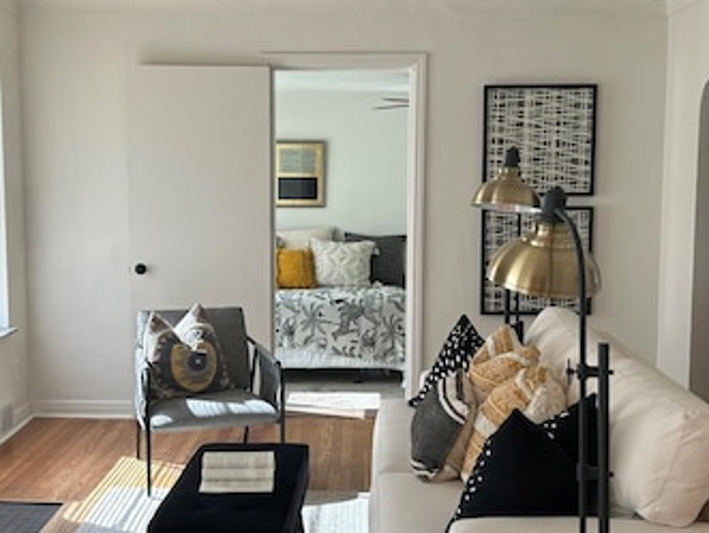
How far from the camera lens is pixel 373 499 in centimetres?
336

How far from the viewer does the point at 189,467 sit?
3.46m

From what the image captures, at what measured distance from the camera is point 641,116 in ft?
19.5

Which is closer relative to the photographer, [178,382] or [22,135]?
[178,382]

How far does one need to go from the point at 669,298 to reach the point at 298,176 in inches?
172

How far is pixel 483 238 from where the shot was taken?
5.97 metres

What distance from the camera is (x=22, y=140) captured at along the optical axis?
19.4 ft

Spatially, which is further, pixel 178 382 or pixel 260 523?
pixel 178 382

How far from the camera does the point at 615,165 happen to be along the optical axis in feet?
19.5

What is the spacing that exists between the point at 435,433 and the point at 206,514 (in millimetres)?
793

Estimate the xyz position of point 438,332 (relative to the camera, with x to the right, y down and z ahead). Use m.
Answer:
(0.49, 0.39, 6.08)

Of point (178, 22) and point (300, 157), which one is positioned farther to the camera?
point (300, 157)

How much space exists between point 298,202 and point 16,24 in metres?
3.95

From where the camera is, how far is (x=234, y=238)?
19.4 feet

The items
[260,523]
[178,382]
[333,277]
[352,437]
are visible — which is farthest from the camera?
[333,277]

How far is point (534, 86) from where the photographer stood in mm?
5889

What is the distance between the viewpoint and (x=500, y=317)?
6084mm

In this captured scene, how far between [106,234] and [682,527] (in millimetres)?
4267

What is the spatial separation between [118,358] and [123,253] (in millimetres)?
627

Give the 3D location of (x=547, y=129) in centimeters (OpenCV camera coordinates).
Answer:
(110, -78, 592)

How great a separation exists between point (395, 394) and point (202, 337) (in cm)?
222

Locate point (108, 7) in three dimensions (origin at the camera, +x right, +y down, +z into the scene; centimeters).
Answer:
(-140, -148, 582)

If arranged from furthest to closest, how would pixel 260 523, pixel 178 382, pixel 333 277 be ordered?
pixel 333 277 → pixel 178 382 → pixel 260 523
